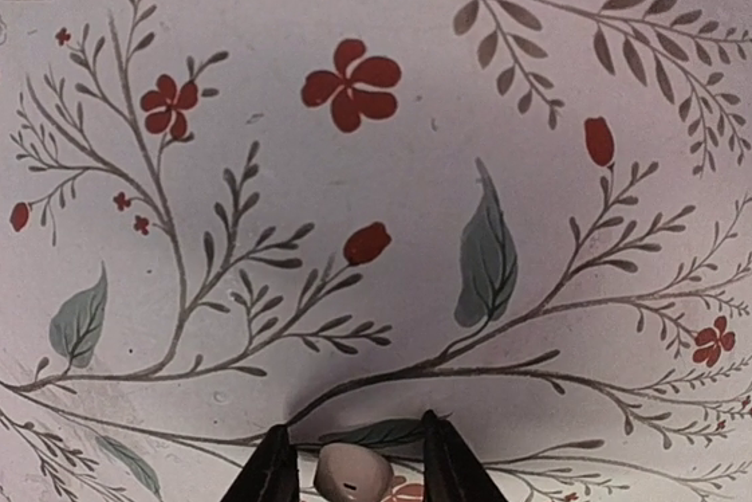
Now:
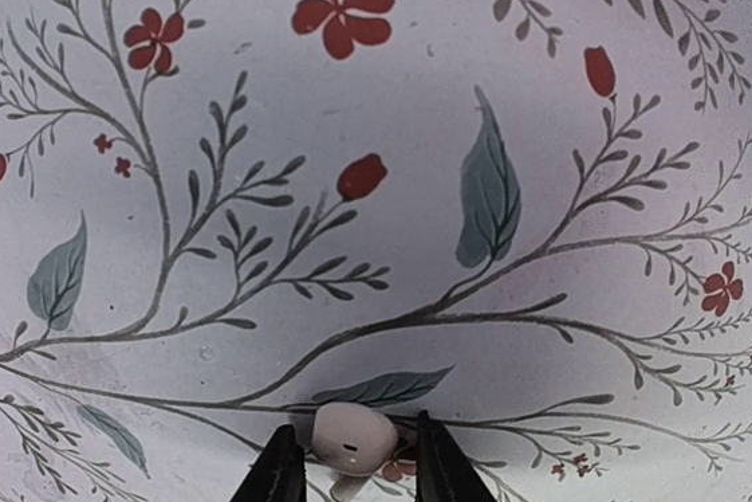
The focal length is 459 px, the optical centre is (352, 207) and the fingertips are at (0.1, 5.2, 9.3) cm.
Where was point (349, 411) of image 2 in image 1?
[350, 451]
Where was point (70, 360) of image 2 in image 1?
[90, 395]
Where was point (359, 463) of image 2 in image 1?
[358, 501]
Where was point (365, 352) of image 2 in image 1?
[367, 400]
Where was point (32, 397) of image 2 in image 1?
[52, 426]
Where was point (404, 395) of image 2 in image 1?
[403, 438]
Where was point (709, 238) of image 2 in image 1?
[702, 295]
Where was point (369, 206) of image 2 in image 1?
[373, 270]
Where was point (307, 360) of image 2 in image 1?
[314, 405]
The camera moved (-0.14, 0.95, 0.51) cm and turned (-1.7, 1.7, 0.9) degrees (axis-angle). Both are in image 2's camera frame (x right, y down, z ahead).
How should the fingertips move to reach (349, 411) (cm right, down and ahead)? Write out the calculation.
In image 1: (350, 451)
Lens distortion: too large to triangulate
Estimated depth ≈ 8.9 cm
Right of the camera ≈ -0.1 cm
Down from the camera ≈ 4.2 cm
Offset = (right, down, depth) - fingertips = (-0.1, 4.2, 8.9) - (0.1, 5.2, 9.3) = (-0.2, -1.0, -0.4) cm
Between the fingers? maybe
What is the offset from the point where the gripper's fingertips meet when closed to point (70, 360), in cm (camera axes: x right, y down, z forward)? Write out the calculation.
In image 1: (90, 395)
Lens distortion: too large to triangulate
Estimated depth ≈ 9.3 cm
Right of the camera ≈ -6.9 cm
Down from the camera ≈ 3.7 cm
Offset = (right, down, depth) - fingertips = (-6.9, 3.7, 9.3) - (0.1, 5.2, 9.3) = (-7.0, -1.5, 0.0) cm
Between the fingers? no
